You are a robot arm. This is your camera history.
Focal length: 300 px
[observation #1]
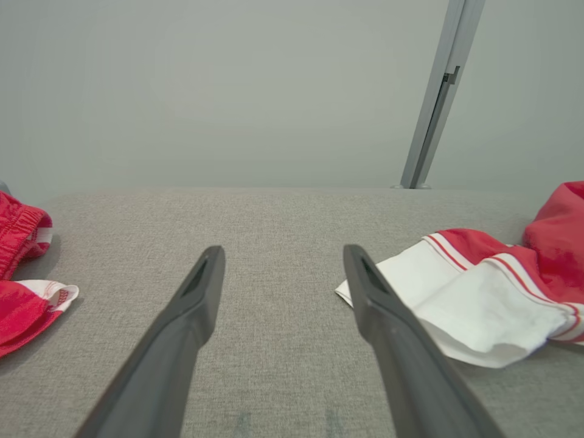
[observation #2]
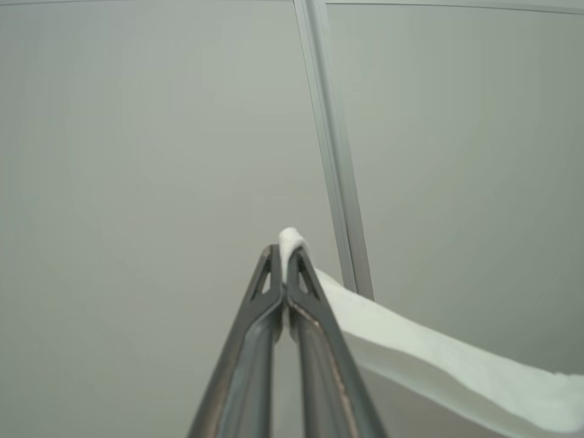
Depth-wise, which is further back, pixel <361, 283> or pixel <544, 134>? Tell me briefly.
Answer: I'd go with pixel <544, 134>.
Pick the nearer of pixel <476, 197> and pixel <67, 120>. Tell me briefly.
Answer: I'd say pixel <67, 120>.
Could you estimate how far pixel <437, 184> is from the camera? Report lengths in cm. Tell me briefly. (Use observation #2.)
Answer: Approximately 73.6 centimetres.
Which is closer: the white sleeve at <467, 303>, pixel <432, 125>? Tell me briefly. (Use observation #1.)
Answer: the white sleeve at <467, 303>
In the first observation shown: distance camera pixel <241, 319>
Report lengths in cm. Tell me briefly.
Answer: 21.3 centimetres or so.
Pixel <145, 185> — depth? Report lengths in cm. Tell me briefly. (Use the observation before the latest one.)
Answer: That's 69.7 centimetres.
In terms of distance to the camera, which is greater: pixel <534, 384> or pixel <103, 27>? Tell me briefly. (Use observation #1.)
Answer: It's pixel <103, 27>.
